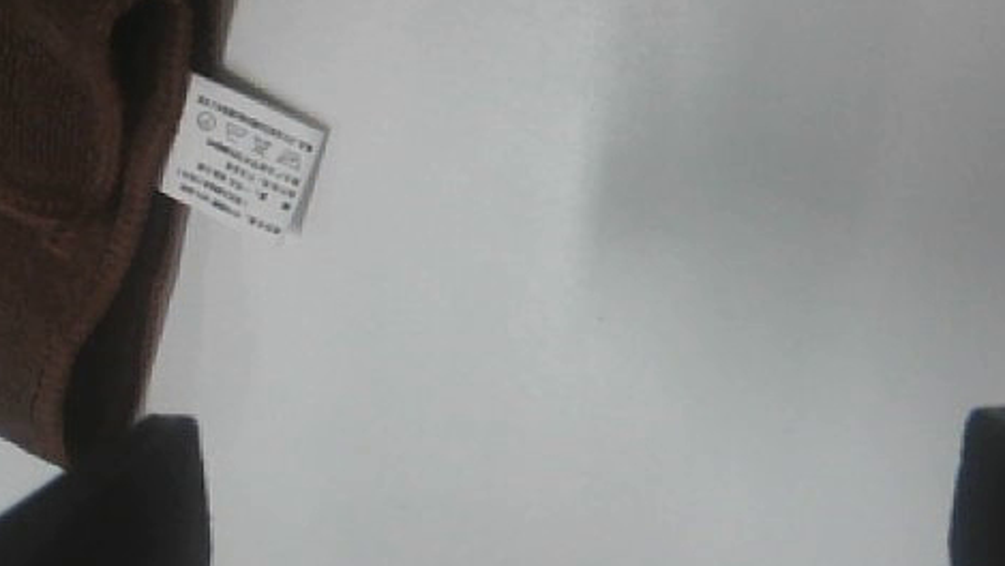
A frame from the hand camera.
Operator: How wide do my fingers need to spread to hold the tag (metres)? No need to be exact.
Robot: 0.03
